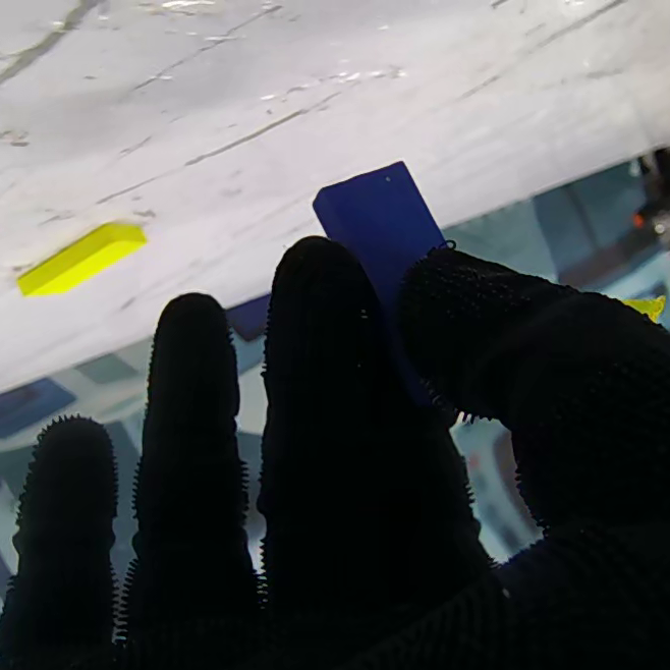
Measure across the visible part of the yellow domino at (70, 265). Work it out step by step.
Real size: about 4.7 cm
Opposite edges: (24, 294), (137, 226)
Size in pixels = sqrt((137 - 24)^2 + (294 - 226)^2) = 132 px
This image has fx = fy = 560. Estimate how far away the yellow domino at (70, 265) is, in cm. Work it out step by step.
Depth = focal length * real size / size in pixels = 560 * 4.7 / 132 = 19.9 cm
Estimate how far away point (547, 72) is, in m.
0.22
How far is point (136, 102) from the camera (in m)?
0.12
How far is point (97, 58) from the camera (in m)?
0.10
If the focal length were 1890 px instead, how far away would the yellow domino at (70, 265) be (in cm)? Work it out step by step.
Depth = focal length * real size / size in pixels = 1890 * 4.7 / 132 = 67.3 cm
